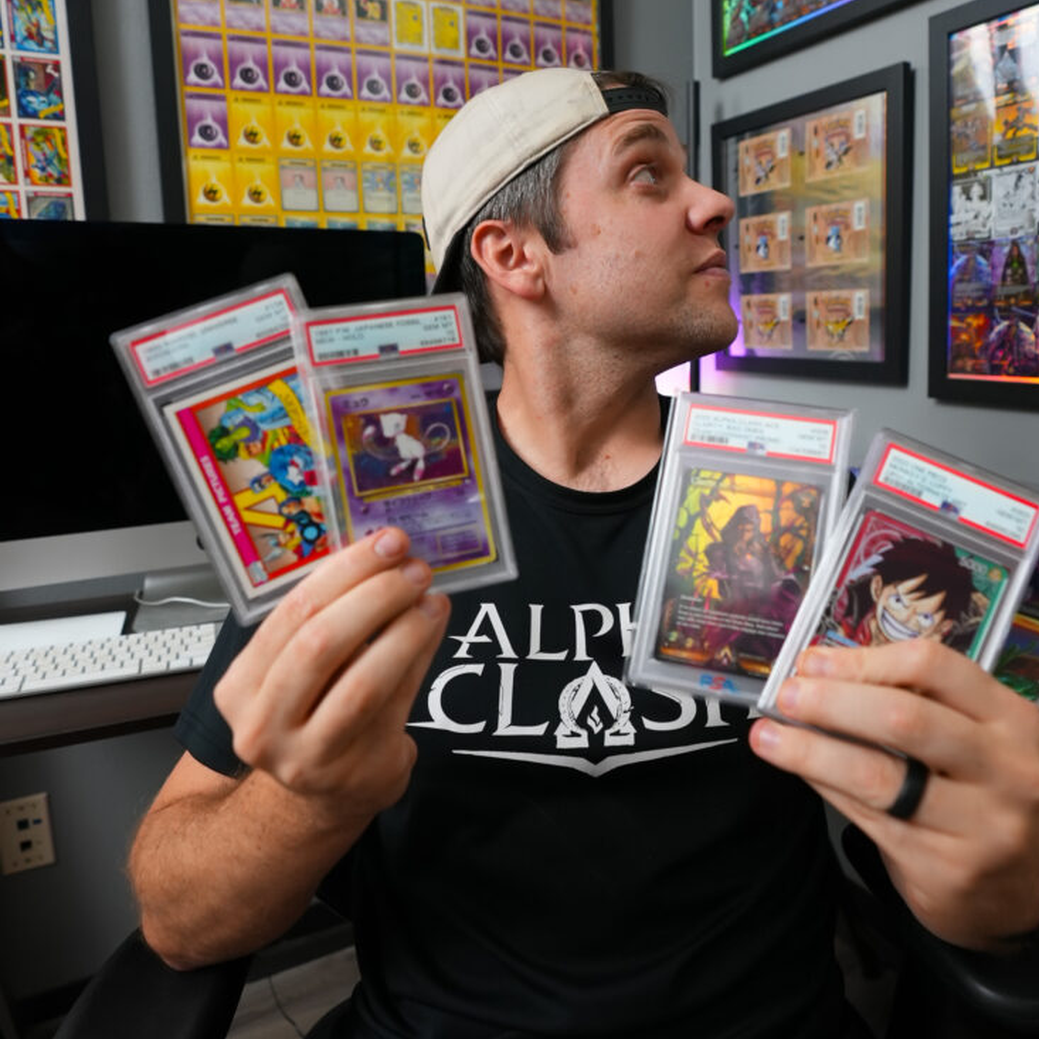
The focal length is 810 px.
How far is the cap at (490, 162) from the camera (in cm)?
64.1
